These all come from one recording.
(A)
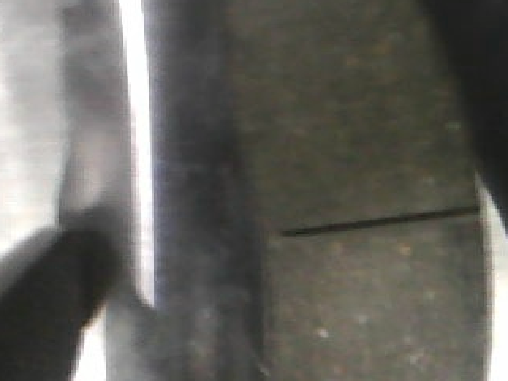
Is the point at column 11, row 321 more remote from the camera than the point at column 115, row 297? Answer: nope
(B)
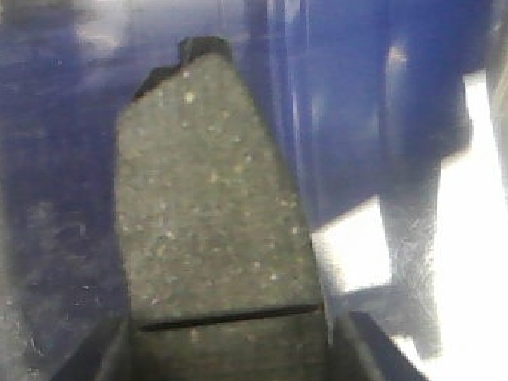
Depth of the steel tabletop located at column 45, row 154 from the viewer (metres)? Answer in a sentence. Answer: I'd say 0.419 m.
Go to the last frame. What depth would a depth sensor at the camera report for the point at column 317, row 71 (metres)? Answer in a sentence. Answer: The point at column 317, row 71 sits about 0.495 m away.
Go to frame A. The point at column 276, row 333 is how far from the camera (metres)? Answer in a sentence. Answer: The point at column 276, row 333 sits about 0.131 m away.
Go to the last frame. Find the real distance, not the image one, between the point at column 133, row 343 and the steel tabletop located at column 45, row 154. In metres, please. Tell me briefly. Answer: Approximately 0.323 m.
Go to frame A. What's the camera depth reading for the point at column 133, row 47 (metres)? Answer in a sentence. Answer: The point at column 133, row 47 sits about 0.125 m away.
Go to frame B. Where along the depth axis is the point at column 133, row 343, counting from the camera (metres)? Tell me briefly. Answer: Approximately 0.116 m.
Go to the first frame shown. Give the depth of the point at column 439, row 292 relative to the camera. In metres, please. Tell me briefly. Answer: Approximately 0.125 m.
